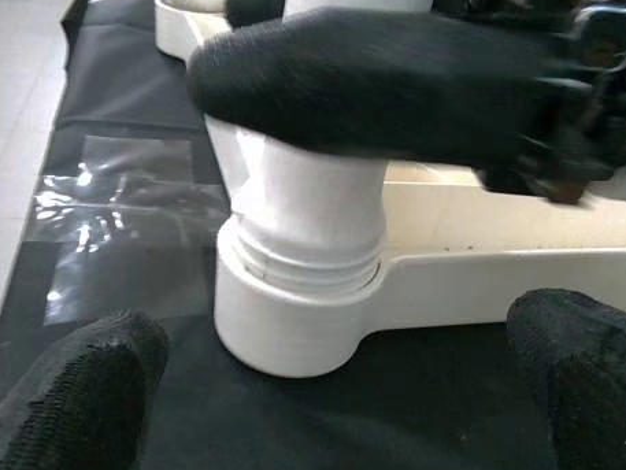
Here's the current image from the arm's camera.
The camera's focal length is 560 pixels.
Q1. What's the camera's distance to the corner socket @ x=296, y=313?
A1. 0.160 m

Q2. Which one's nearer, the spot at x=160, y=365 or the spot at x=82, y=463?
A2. the spot at x=82, y=463

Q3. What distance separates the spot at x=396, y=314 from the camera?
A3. 0.190 m

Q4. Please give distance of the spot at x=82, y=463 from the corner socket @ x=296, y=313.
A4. 0.099 m

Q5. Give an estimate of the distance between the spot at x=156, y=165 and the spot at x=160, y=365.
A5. 0.202 m

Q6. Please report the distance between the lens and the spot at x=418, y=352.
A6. 0.197 m

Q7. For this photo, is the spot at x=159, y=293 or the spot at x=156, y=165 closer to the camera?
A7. the spot at x=159, y=293

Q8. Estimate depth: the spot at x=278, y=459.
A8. 0.152 m

